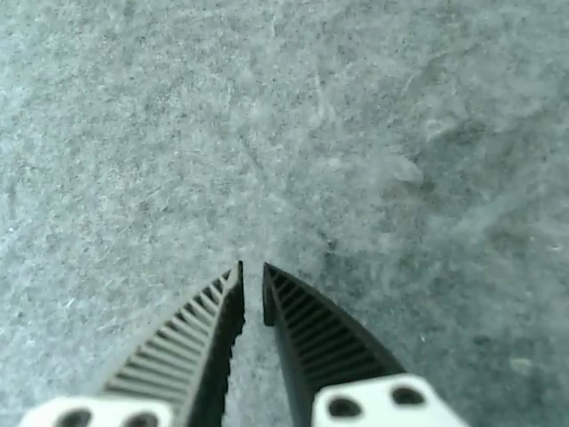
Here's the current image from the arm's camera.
Tell me the distance from the viewpoint to pixel (64, 167). In mm, please. No need to be exact. Answer: 174 mm
What's the straight distance from pixel (152, 32) over to pixel (254, 165) (mm)? No need to be exact. Answer: 81 mm
Please tell me the depth of pixel (254, 165) as seen from the camera. In mm, please. No need to be exact. Answer: 160 mm
